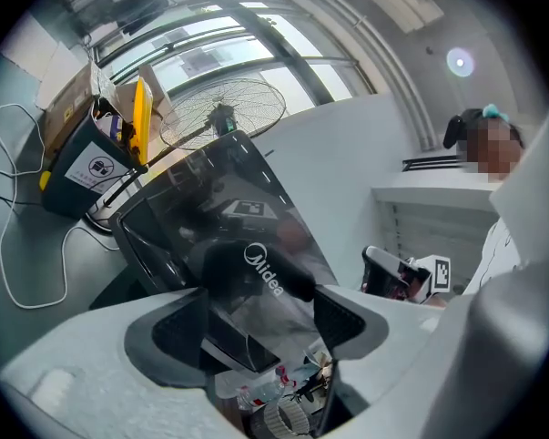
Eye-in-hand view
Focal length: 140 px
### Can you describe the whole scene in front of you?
Your gripper's jaws are in front of a dark, glossy surface marked Midea, with some clutter visible below it. To the left are a wire-caged fan, a dark bin, a cardboard box, something yellow and white cables on the floor, with windows behind. On the right, a person is beside a white wall, near another device carrying a black-and-white square marker.

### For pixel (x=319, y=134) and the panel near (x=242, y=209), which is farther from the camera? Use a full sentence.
Depth comparison of pixel (x=319, y=134) and the panel near (x=242, y=209): the farther is pixel (x=319, y=134).

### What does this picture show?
It shows a wide-angle view from your gripper over a dark, glossy Midea-branded surface in a room, with a fan, a box and a person nearby.

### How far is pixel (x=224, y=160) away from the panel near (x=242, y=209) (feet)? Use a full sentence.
Measured point to point, pixel (x=224, y=160) and the panel near (x=242, y=209) are 0.1 feet apart.

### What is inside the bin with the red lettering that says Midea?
The Midea lettering is white, not red.

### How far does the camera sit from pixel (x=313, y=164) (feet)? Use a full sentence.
The distance from the camera to pixel (x=313, y=164) is 4.3 feet.

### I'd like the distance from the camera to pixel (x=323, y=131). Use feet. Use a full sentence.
The estimated depth of pixel (x=323, y=131) from the camera is 4.3 feet.

